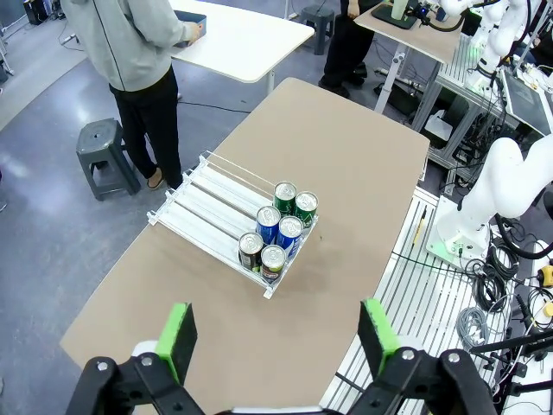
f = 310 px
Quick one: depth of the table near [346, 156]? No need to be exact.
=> 0.9 m
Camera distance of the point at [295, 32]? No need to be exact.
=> 1.4 m
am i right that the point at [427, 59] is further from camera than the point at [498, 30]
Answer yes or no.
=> yes
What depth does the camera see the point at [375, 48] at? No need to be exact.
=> 3.0 m
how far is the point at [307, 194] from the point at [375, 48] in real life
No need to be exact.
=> 3.0 m
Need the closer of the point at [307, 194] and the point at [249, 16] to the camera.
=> the point at [307, 194]
